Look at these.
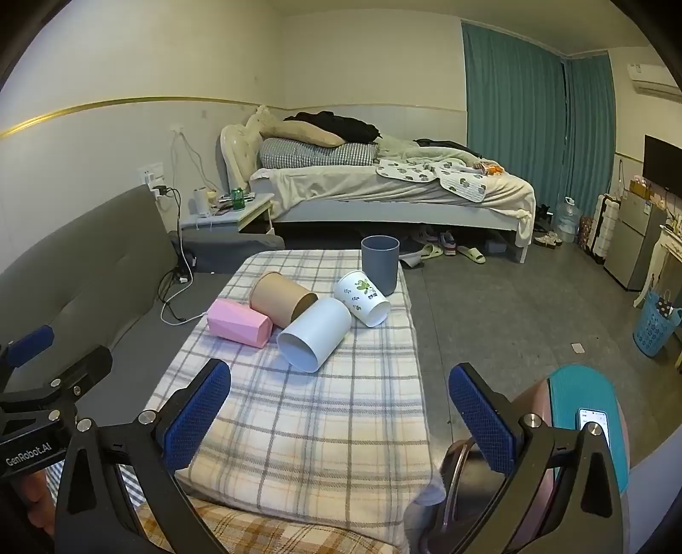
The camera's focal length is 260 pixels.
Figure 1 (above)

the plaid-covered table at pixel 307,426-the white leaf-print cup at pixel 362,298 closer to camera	The plaid-covered table.
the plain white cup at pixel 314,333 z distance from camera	34cm.
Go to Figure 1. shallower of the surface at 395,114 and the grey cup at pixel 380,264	The grey cup at pixel 380,264.
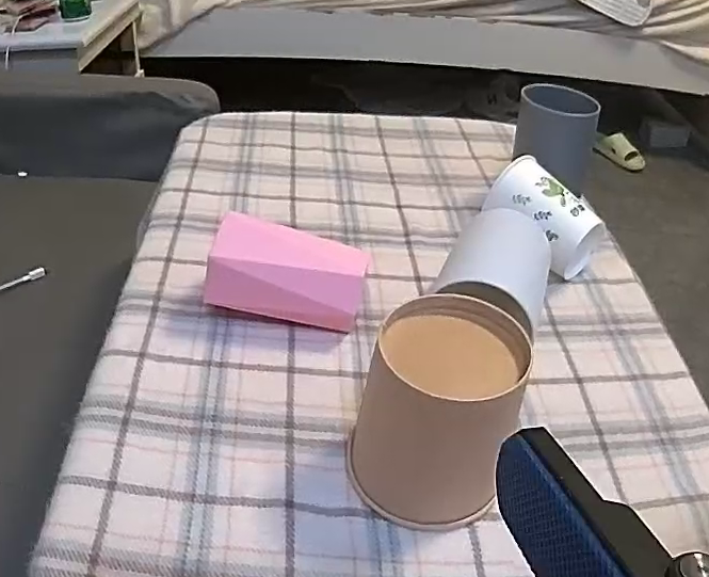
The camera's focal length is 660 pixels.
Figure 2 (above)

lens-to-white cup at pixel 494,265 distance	39cm.
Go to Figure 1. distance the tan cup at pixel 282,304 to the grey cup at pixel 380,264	19cm.
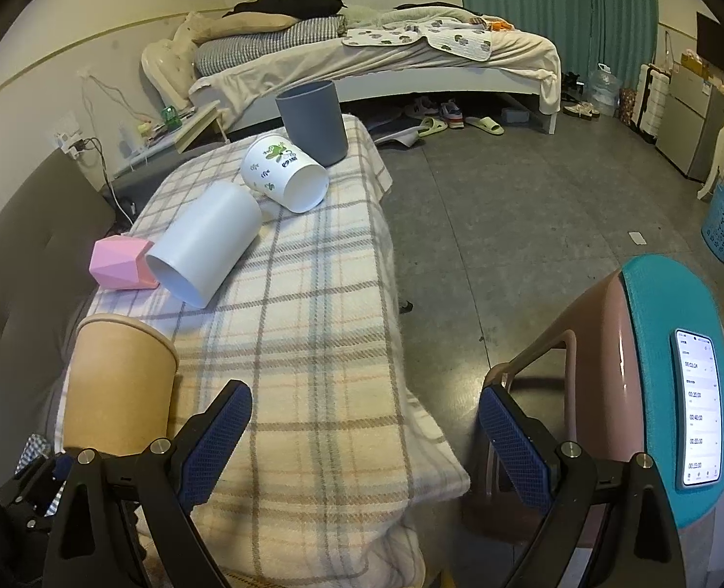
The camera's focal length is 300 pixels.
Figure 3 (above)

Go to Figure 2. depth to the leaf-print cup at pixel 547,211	47cm.
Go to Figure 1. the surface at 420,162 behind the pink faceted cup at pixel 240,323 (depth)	136cm.
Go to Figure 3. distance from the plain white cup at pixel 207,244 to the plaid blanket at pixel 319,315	11cm.
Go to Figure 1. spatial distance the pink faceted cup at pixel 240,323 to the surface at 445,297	120cm.
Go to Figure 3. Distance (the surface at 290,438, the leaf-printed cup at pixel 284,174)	22cm.
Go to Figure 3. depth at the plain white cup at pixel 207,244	21cm.
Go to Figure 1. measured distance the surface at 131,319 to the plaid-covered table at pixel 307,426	86cm.
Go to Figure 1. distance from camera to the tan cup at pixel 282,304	39cm.
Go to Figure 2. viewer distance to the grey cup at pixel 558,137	51cm.
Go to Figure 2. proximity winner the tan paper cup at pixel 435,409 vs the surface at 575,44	The tan paper cup at pixel 435,409.
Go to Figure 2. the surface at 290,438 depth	36cm.
